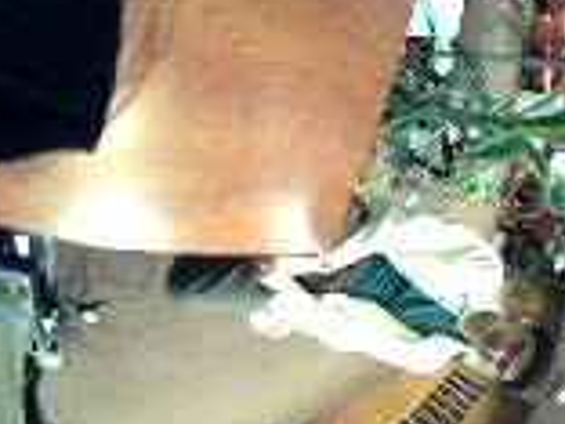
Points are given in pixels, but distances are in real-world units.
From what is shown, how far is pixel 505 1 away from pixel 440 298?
3581mm

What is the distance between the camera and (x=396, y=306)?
30.96 inches

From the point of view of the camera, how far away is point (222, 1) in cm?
22.5

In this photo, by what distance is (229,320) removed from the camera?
170.1 centimetres

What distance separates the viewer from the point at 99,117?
22.6 centimetres

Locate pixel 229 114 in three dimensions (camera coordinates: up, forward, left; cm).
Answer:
(11.0, 29.7, 6.2)

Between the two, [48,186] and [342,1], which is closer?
[48,186]

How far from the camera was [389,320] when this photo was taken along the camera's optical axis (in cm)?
78.3

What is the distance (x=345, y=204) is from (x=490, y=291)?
57.7cm

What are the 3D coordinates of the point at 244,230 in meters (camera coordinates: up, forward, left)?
(-0.027, 0.390, 0.053)

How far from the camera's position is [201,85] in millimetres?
263

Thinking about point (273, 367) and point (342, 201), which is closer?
point (342, 201)

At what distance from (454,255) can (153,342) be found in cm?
155.2

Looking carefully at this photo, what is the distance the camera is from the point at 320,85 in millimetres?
339

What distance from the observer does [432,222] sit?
29.07 inches

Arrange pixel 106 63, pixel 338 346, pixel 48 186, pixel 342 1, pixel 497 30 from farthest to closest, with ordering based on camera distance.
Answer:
pixel 497 30 > pixel 338 346 > pixel 342 1 > pixel 48 186 > pixel 106 63

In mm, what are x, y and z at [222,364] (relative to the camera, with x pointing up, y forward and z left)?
(-1103, 1889, 414)

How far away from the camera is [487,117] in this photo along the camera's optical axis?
48.9 centimetres

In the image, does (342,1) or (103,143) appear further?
(342,1)

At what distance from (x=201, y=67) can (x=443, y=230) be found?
76.2 centimetres

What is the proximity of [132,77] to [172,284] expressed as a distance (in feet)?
2.069

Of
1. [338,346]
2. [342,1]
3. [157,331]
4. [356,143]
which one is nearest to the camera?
[342,1]

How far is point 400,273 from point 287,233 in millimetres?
504
